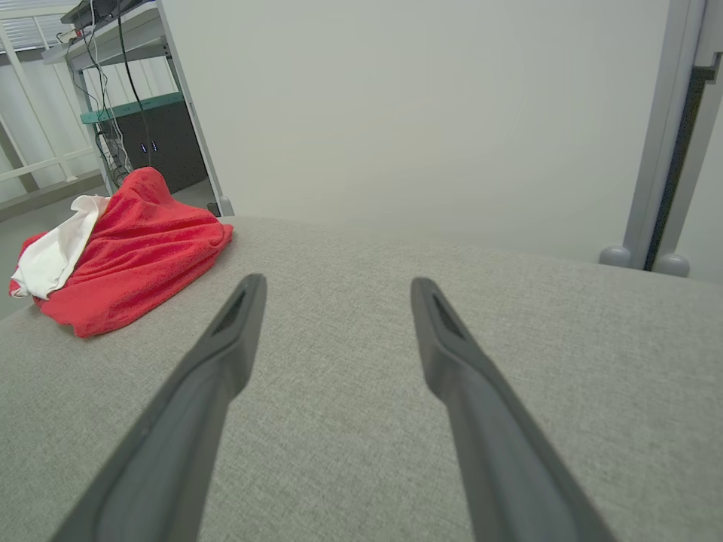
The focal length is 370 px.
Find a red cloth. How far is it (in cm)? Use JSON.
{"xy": [159, 239], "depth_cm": 38.7}
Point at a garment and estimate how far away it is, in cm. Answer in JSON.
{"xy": [48, 258], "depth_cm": 37.2}
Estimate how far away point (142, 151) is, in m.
1.868
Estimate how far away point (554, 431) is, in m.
0.181
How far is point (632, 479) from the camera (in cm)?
15.6
